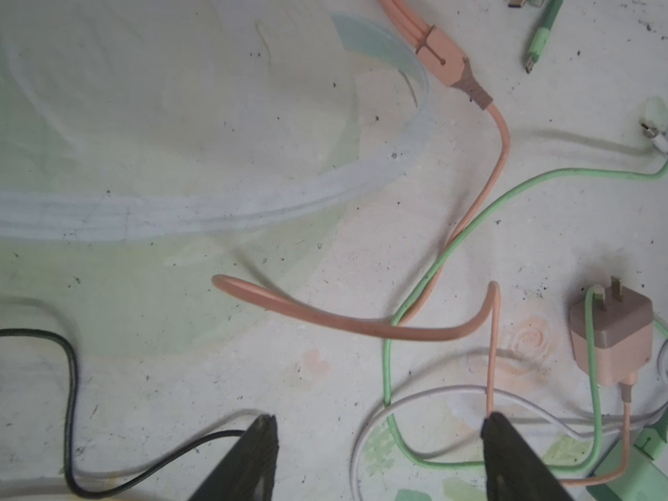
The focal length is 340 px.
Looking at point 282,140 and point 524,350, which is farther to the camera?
point 524,350

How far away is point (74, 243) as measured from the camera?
168 mm

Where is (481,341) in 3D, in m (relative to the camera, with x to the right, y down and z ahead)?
(0.092, 0.053, 0.203)

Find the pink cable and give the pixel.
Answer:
(328,322)

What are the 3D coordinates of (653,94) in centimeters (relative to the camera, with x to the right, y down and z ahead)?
(19.9, -9.1, 18.5)

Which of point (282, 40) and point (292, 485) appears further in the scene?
point (292, 485)

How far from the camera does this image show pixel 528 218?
19.1 cm

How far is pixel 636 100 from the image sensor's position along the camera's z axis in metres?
0.18

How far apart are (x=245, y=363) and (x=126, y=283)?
0.213 feet

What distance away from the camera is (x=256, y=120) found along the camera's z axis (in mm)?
165

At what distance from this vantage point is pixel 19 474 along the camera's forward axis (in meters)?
0.19

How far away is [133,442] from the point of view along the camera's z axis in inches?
7.45

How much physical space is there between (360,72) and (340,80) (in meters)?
0.01

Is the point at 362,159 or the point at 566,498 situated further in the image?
the point at 362,159

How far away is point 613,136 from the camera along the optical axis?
187 millimetres

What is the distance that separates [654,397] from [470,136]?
243mm

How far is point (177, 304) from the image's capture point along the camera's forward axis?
17.8 centimetres

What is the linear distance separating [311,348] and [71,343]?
108mm
